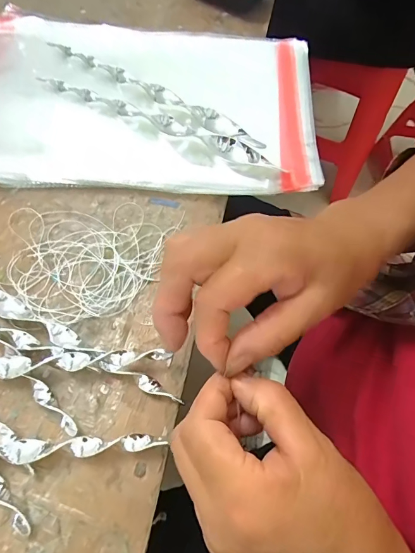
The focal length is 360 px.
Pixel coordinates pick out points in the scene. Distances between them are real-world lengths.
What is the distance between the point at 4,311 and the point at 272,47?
430mm

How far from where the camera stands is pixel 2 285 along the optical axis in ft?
0.995

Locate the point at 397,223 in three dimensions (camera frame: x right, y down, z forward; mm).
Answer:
(113, -31, 212)

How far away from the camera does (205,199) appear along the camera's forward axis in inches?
13.83

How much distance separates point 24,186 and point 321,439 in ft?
1.095

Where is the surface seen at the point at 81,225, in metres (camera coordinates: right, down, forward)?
(-0.118, -0.048, 0.335)

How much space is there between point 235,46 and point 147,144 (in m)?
0.190

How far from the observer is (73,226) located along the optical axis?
1.096 feet

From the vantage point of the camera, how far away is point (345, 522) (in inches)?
5.97

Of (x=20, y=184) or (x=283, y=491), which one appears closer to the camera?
(x=283, y=491)

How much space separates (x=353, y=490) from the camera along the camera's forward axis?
160 mm

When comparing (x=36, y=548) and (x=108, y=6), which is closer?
(x=36, y=548)

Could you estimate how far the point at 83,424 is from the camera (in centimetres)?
25.8

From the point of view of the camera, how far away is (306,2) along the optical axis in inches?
33.13

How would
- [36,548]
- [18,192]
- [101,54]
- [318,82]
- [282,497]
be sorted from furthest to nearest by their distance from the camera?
[318,82] → [101,54] → [18,192] → [36,548] → [282,497]

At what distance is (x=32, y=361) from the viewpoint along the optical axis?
0.872 ft

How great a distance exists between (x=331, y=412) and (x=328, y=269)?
0.157m

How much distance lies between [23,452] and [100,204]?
0.216 m

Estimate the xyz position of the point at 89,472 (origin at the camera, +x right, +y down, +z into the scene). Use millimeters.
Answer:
(-82, 135, 247)

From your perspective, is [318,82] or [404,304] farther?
[318,82]

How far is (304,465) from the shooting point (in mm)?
162

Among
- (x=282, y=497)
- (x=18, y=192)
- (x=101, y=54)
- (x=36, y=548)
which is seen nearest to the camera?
(x=282, y=497)

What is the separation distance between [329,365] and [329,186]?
111.6 centimetres
